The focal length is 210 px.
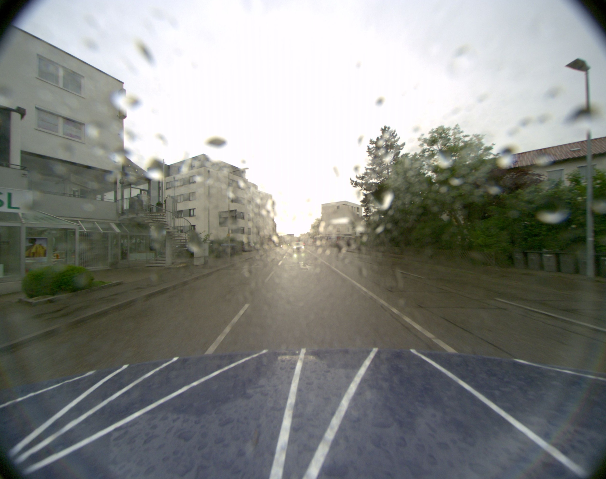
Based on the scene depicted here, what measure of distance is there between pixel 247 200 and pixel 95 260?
29905 millimetres

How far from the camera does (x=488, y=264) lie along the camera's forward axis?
39.0 feet

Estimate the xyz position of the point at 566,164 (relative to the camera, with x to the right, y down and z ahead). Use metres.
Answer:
(25.20, -7.44, 20.42)

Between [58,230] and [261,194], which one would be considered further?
[261,194]

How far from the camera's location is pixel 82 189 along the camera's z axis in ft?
51.6

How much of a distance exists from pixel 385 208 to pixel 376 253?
6.30 m

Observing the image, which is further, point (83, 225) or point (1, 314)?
point (83, 225)

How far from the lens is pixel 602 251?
8724 mm

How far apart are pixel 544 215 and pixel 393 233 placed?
1486cm

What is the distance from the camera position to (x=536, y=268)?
10.6 metres

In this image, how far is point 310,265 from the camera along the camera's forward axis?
1433cm

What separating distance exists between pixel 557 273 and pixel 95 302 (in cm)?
1813

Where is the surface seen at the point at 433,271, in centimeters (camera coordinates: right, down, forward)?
(727, 165, 1196)

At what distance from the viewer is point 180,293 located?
7.44 metres

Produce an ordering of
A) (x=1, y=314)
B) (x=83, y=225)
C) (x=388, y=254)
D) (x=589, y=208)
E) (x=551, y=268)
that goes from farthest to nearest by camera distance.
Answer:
(x=388, y=254) > (x=83, y=225) > (x=551, y=268) > (x=589, y=208) > (x=1, y=314)

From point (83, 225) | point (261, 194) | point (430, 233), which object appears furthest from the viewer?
point (261, 194)

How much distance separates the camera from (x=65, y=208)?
1256 centimetres

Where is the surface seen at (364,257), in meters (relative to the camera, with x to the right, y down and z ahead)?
(6.06, 1.57, 21.54)

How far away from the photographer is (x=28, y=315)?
4.97 m

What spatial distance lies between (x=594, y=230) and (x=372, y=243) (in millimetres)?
22495

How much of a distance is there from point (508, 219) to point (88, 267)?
25.6 meters

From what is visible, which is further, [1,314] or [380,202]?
[380,202]

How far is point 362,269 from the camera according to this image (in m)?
12.0
